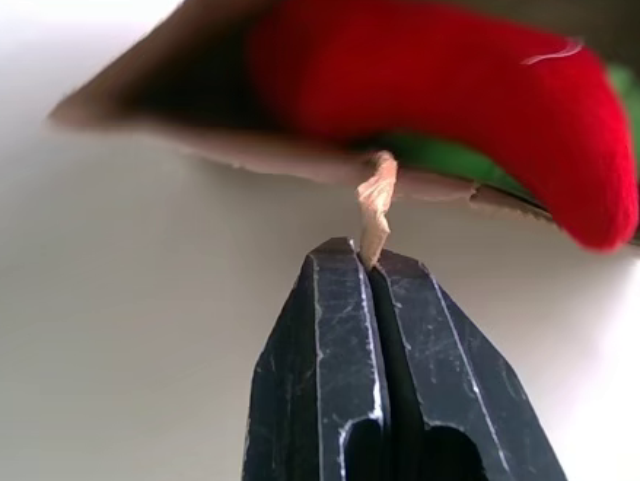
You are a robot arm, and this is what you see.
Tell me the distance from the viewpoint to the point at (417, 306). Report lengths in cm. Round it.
About 7 centimetres

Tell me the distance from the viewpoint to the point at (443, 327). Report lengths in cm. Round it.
About 7 centimetres

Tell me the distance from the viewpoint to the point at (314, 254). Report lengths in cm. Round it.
About 8 centimetres

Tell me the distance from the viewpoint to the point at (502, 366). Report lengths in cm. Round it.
About 7 centimetres

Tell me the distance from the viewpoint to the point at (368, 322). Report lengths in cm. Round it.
About 7 centimetres

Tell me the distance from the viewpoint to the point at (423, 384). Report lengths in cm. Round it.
About 6 centimetres

